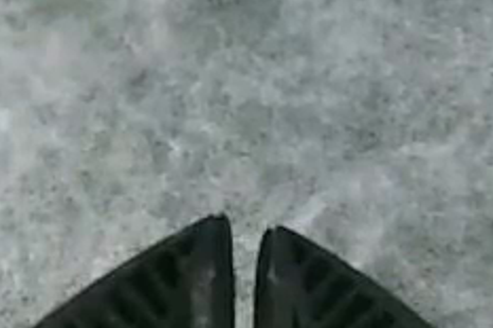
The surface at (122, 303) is 2 inches above the table.
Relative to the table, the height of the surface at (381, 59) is 0 inches.
